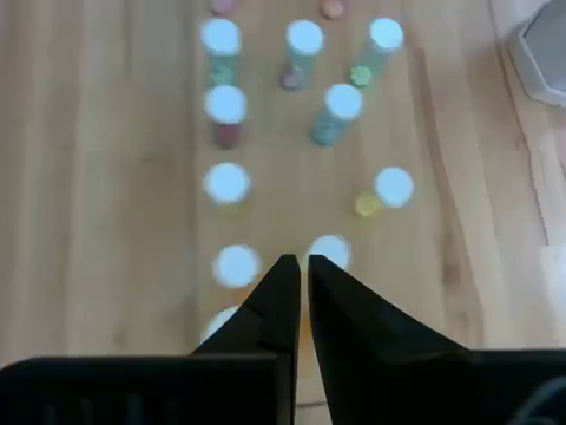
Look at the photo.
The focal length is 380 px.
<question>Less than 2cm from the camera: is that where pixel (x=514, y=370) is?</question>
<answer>nope</answer>
